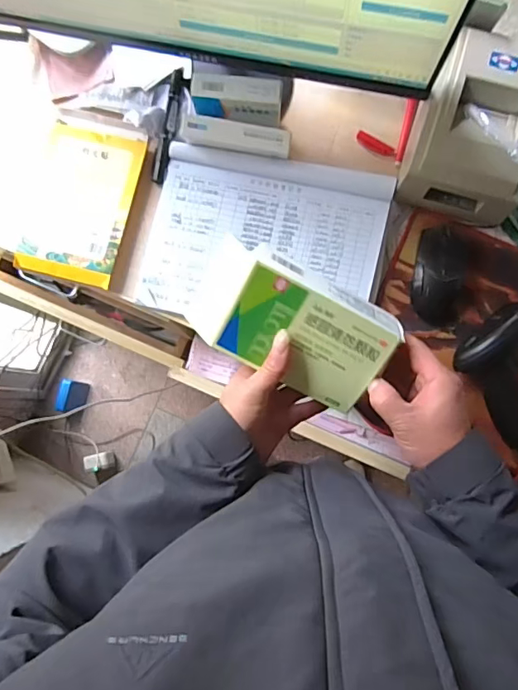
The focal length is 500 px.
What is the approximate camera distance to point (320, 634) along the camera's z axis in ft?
0.76

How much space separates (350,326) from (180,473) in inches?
7.34

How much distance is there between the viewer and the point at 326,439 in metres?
0.70

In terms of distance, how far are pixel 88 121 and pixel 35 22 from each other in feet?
0.39

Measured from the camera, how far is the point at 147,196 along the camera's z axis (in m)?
0.65

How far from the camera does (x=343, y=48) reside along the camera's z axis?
51.3cm

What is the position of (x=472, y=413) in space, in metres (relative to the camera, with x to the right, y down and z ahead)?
(0.254, 0.081, 0.590)

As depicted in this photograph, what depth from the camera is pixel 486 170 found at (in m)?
0.54

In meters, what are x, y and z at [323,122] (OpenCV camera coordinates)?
(0.085, -0.292, 0.650)

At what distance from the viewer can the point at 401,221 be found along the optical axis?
2.092ft

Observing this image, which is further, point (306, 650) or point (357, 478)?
point (357, 478)

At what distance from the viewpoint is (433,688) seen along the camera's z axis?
0.21m

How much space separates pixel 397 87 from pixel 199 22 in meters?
0.23

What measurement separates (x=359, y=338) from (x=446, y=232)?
0.870ft

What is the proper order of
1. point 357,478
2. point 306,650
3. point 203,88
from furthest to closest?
point 203,88 > point 357,478 > point 306,650

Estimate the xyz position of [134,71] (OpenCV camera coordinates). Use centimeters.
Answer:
(-16.4, -36.1, 65.7)

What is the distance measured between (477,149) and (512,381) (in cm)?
26.2

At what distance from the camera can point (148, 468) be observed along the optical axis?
410 mm

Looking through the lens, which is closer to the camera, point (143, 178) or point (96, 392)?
point (143, 178)

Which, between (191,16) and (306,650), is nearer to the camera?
(306,650)

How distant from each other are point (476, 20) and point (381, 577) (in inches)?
22.86

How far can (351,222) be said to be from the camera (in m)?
0.61

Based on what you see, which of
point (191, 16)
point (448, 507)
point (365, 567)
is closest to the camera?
point (365, 567)
